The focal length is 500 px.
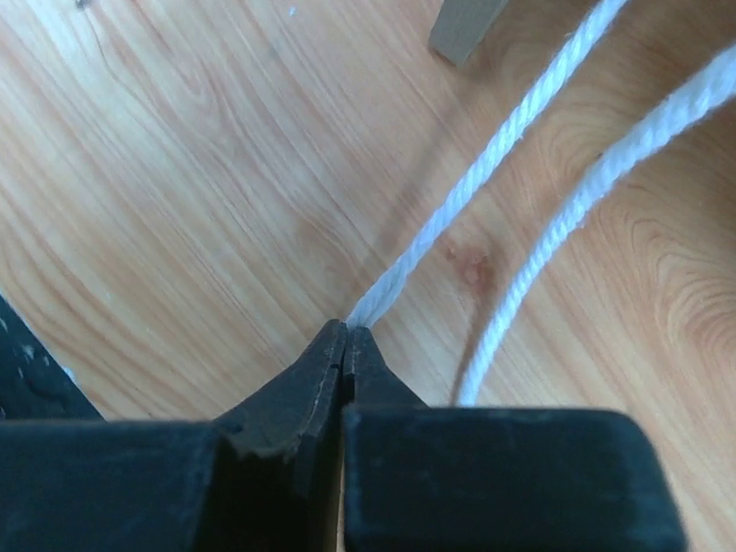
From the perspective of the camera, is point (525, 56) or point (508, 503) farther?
point (525, 56)

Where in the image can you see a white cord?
(485, 164)

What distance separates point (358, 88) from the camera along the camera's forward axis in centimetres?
15.0

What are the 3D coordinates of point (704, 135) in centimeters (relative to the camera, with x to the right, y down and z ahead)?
(10.7, -4.5, 15.8)

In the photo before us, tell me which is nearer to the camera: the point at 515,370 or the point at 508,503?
the point at 508,503

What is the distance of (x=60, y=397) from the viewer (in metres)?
0.17

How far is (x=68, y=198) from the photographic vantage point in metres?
0.15

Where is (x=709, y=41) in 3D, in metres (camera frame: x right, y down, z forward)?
(0.108, -0.074, 0.157)

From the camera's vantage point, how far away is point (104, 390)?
5.86 inches

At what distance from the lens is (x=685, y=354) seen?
160 mm

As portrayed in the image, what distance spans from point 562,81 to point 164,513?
0.16m

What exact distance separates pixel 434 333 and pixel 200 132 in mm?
93

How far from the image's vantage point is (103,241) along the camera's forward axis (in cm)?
14.7

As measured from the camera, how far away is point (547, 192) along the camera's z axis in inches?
6.11

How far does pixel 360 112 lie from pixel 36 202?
9.9 centimetres

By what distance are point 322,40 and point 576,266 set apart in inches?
4.09

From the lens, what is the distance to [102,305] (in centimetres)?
14.8
